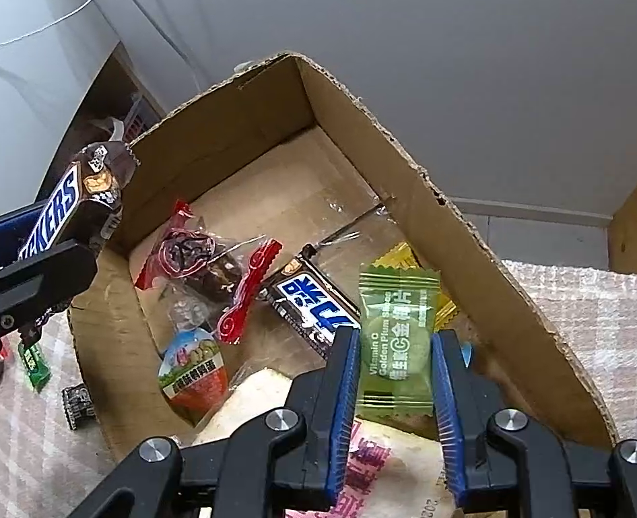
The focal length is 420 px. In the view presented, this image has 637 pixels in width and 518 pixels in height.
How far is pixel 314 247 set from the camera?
0.22m

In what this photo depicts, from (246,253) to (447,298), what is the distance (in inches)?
4.25

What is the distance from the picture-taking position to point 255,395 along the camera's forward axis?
167 mm

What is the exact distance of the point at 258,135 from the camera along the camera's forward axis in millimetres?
239

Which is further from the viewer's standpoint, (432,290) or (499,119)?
(499,119)

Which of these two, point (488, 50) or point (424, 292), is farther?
point (488, 50)

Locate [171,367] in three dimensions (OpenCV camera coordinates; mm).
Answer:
(-76, 55, 198)

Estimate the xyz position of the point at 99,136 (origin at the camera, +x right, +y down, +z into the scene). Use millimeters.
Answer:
(-423, -219, 685)

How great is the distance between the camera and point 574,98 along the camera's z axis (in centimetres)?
49.2

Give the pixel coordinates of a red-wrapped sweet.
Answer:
(197, 259)

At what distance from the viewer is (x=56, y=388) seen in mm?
240

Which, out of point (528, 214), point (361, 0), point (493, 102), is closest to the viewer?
point (361, 0)

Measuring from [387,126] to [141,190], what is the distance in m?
0.55

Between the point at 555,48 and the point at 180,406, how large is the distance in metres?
0.56

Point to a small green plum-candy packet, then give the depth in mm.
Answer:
(397, 343), 115 mm

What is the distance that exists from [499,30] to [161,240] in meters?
0.47

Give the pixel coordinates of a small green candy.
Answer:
(34, 366)

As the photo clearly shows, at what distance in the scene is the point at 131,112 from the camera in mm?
696

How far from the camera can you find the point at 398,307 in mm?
118

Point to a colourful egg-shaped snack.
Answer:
(194,370)

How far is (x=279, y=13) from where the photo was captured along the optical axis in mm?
498
